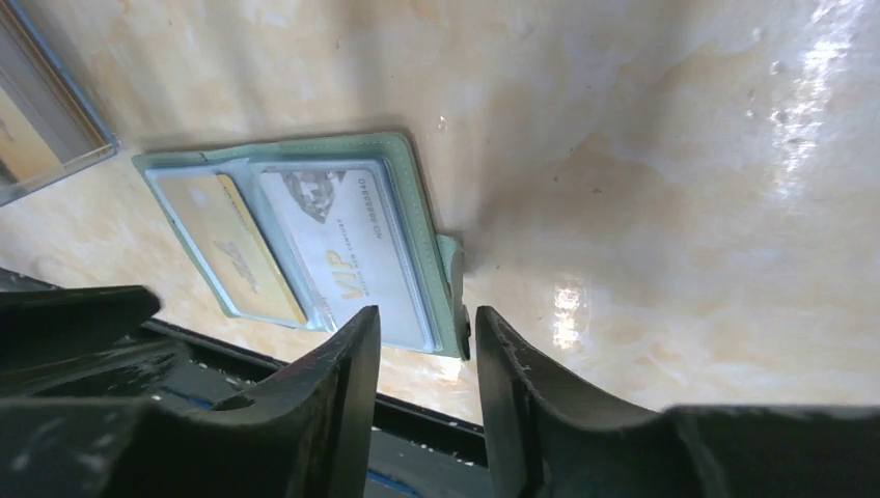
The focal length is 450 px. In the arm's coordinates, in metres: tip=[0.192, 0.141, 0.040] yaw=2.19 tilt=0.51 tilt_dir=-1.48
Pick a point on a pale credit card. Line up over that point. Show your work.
Pale credit card: at (325, 202)
Where the gripper would land: (462, 266)
Error right in the image: about -0.054 m
Error up in the image: about 0.019 m
Image right, in the arm's axes = (cos(yaw), sin(yaw)) = (cos(2.19), sin(2.19)) = (-0.580, 0.814)
Image up, in the arm's axes = (-sin(yaw), cos(yaw)) = (-0.814, -0.580)
Move = error right * image right + error up * image up = -0.054 * (-0.580, 0.814) + 0.019 * (-0.814, -0.580) = (0.016, -0.055) m
Target = tip + move = (0.192, 0.141) + (0.016, -0.055) = (0.208, 0.086) m
Distance to move = sqrt(0.016^2 + (-0.055)^2) = 0.057 m
Lined up to begin with (within 0.02 m)? 0.057 >= 0.02, so no
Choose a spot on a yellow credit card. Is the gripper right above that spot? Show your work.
Yellow credit card: at (202, 196)
Where the gripper would land: (462, 266)
Error right in the image: about -0.124 m
Error up in the image: about 0.005 m
Image right, in the arm's axes = (cos(yaw), sin(yaw)) = (cos(2.19), sin(2.19)) = (-0.580, 0.814)
Image up, in the arm's axes = (-sin(yaw), cos(yaw)) = (-0.814, -0.580)
Move = error right * image right + error up * image up = -0.124 * (-0.580, 0.814) + 0.005 * (-0.814, -0.580) = (0.068, -0.104) m
Target = tip + move = (0.192, 0.141) + (0.068, -0.104) = (0.260, 0.037) m
Distance to move = sqrt(0.068^2 + (-0.104)^2) = 0.124 m
Lined up (within 0.02 m)? 0.124 >= 0.02, so no
